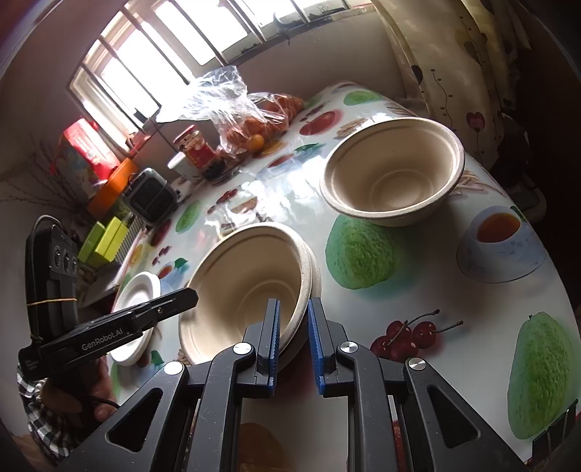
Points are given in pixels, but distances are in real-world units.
distance from the spot at pixel (443, 222) to the spot at pixel (450, 309): 7.5 cm
camera range to the spot at pixel (134, 370): 25.5 cm
depth reading for the spot at pixel (107, 164): 61.4 cm
distant one of the spot at pixel (358, 330), the spot at pixel (450, 309): the spot at pixel (358, 330)
proximity winner the spot at pixel (414, 418) vs the spot at pixel (123, 219): the spot at pixel (414, 418)
camera depth of the spot at pixel (443, 222): 15.4 cm
